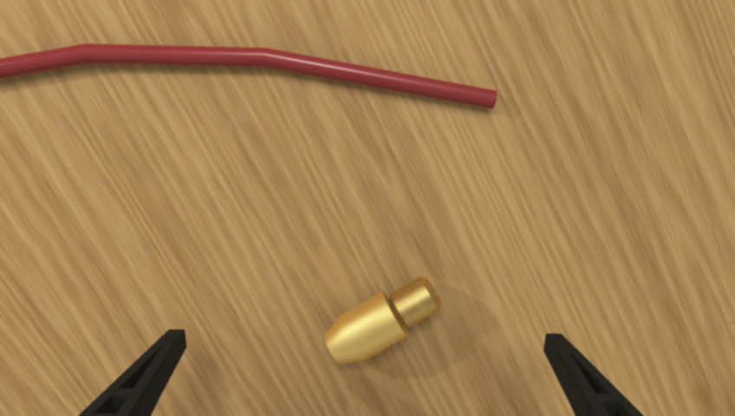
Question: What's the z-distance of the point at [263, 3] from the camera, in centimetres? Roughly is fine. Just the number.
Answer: 16

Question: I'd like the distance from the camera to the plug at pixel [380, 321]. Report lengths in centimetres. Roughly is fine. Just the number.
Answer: 16

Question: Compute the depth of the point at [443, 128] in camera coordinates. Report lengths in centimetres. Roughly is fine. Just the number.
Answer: 17

